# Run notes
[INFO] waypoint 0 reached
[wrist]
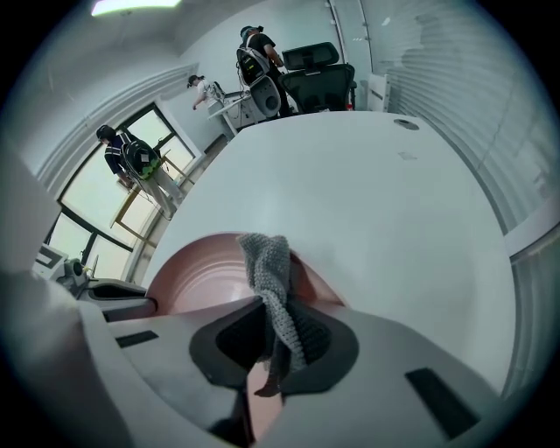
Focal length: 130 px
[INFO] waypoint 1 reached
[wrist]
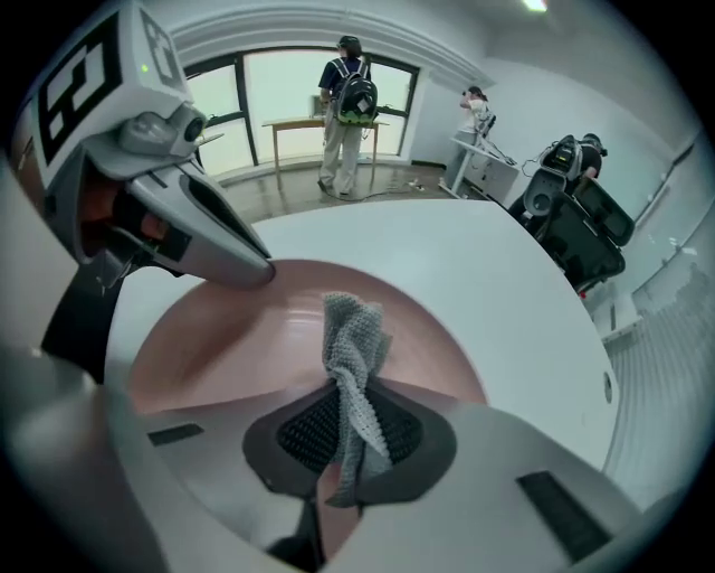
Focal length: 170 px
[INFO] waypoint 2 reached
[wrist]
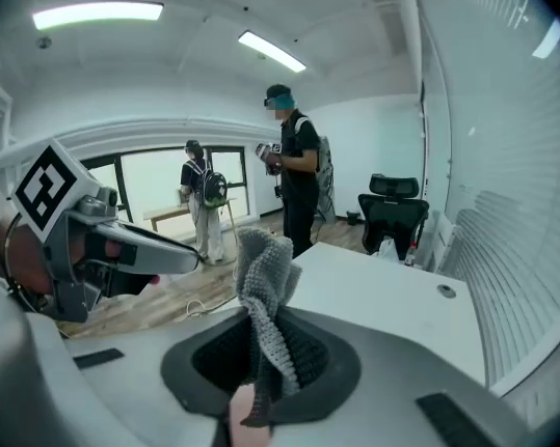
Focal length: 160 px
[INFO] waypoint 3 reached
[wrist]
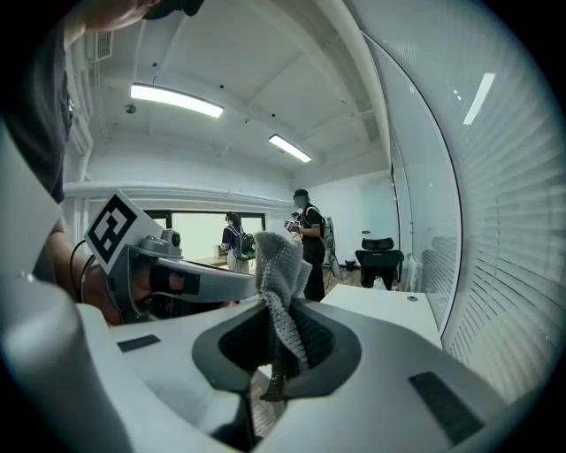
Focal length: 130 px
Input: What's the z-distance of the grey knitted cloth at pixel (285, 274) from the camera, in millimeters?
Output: 99 mm
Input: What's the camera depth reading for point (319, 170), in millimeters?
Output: 3800 mm
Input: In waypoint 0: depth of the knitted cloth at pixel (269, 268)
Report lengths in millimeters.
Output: 97 mm
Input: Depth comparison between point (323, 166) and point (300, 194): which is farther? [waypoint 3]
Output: point (323, 166)
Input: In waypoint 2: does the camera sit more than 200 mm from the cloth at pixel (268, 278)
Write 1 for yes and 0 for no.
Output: 0
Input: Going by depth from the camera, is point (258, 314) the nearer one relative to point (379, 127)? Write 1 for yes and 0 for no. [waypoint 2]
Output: 1
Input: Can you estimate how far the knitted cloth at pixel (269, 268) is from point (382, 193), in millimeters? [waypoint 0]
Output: 160 mm
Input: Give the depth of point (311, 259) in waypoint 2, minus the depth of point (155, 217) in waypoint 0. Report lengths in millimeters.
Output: -1281 mm
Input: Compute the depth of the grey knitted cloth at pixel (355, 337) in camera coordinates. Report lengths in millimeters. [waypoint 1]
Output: 100 mm
